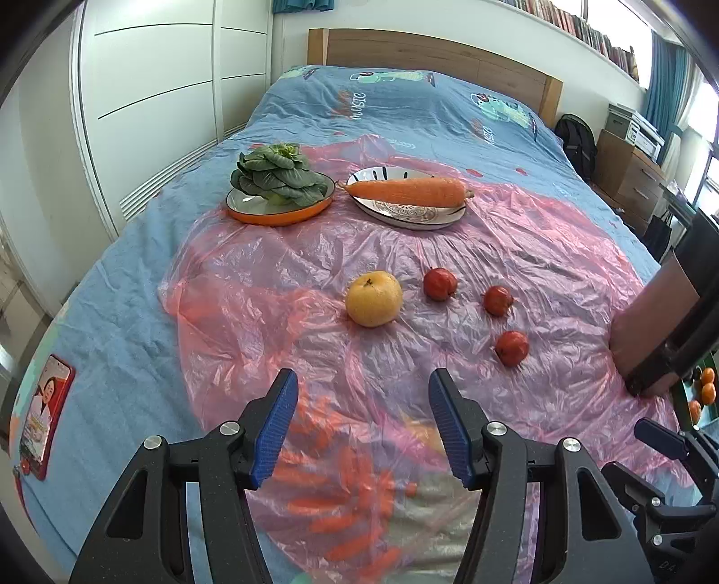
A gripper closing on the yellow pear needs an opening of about 2.0 in.
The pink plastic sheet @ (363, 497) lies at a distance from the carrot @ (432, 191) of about 15.2 in.
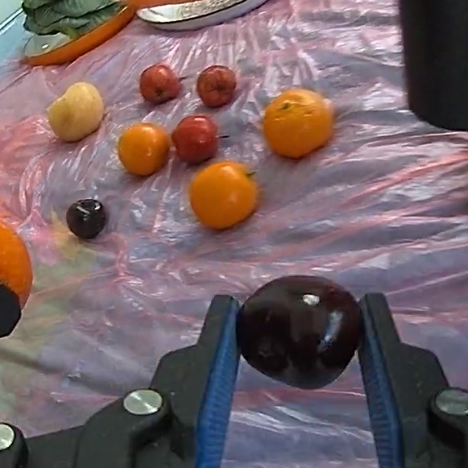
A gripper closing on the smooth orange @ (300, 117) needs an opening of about 1.7 in.
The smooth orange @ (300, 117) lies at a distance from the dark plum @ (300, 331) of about 8.4 in.
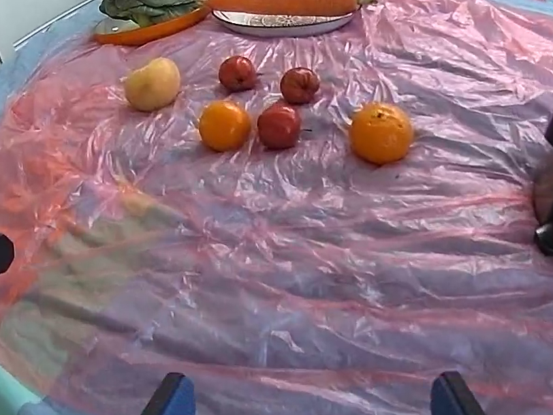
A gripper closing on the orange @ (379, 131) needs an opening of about 1.7 in.
